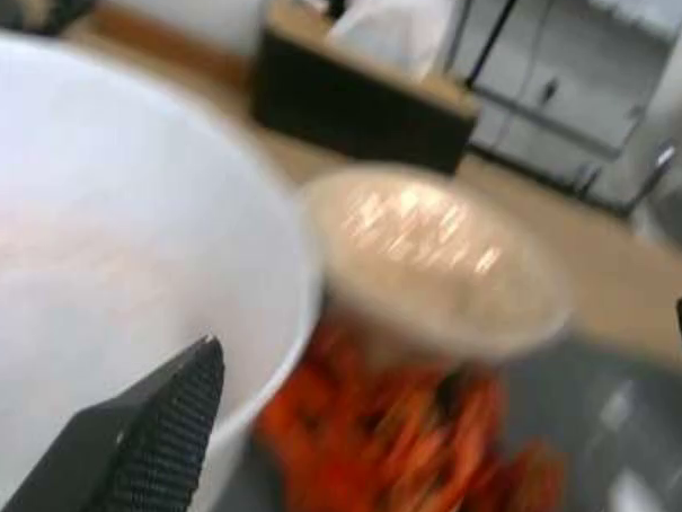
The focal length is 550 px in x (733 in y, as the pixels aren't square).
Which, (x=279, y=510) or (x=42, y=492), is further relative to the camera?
(x=279, y=510)

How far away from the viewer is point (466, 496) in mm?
319

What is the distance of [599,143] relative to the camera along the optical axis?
110.02 inches

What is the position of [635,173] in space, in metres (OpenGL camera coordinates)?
(1.076, 0.228, -1.907)

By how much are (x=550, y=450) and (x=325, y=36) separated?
1.172 ft

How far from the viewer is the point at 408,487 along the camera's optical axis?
0.987 feet

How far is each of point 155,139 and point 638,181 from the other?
6.430 feet

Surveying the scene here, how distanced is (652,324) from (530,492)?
0.386m

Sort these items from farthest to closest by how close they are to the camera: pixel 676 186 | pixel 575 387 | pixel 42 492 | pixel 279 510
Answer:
1. pixel 676 186
2. pixel 575 387
3. pixel 279 510
4. pixel 42 492

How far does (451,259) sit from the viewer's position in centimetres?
42.8

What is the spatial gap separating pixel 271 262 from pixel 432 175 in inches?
12.91

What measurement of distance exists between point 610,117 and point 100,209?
2.893 meters

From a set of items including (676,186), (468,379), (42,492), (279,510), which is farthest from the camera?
(676,186)

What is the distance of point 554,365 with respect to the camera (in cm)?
48.4

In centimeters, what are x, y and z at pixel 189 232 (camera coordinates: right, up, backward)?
(-8.2, 0.9, -31.6)

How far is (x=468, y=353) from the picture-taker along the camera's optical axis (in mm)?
339

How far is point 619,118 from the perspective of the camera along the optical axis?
272.1 centimetres

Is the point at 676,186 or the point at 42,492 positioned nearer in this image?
the point at 42,492

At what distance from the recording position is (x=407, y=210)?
42.7 centimetres

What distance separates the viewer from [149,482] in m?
0.091

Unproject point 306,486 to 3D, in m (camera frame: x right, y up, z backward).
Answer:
(-0.017, -0.088, -0.280)

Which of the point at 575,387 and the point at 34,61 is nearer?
the point at 34,61

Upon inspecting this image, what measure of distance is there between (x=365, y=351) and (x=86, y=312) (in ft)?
0.523
